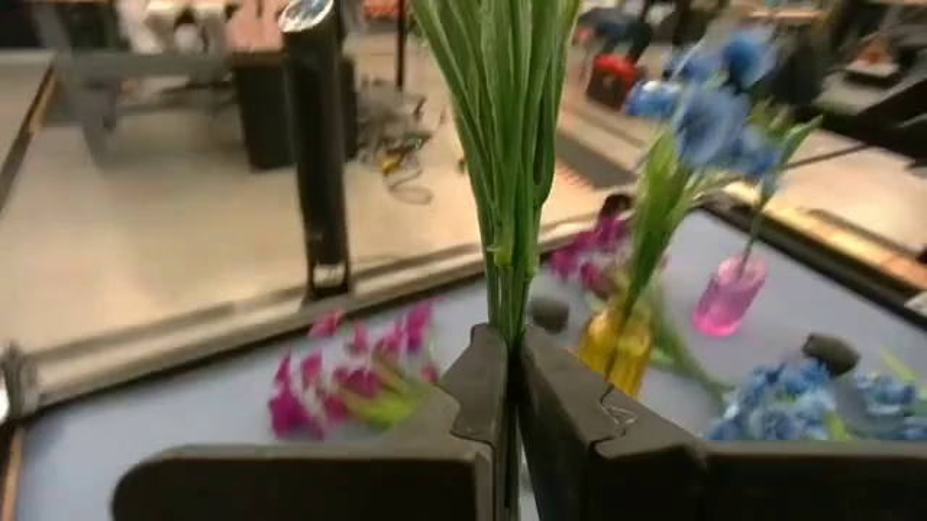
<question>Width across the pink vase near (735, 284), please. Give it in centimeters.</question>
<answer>about 4.6 centimeters</answer>
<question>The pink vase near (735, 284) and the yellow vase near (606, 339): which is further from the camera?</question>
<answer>the pink vase</answer>
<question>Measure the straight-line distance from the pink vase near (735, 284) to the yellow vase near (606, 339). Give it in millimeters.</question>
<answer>about 212 millimeters</answer>
